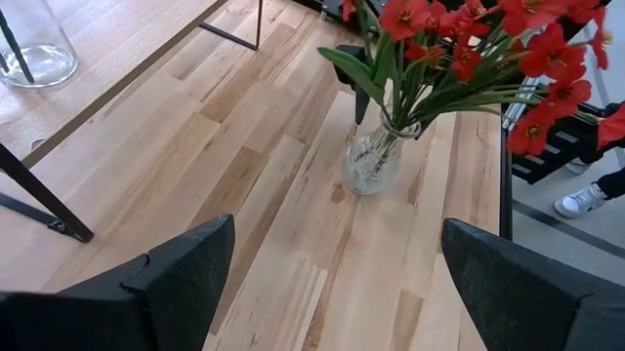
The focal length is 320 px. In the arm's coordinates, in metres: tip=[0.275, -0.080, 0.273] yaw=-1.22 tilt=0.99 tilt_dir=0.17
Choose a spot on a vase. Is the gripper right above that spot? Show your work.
Vase: pixel (374, 160)
Going straight down, the gripper lands at: (255, 344)
Gap right in the picture ≈ 0.128 m
Gap up in the picture ≈ 0.217 m
Picture right, in the arm's axes = (cos(yaw), sin(yaw)) = (cos(-1.22), sin(-1.22)) = (0.344, -0.939)
Picture up, in the arm's axes = (-sin(yaw), cos(yaw)) = (0.939, 0.344)
Move = gap right · picture right + gap up · picture up = 0.128 · (0.344, -0.939) + 0.217 · (0.939, 0.344) = (0.248, -0.046) m
Target = tip + move = (0.275, -0.080) + (0.248, -0.046) = (0.523, -0.126) m
Distance to move = √(0.248² + (-0.046)²) = 0.252 m
Lined up (within 0.02 m)? 0.252 ≥ 0.02, so no
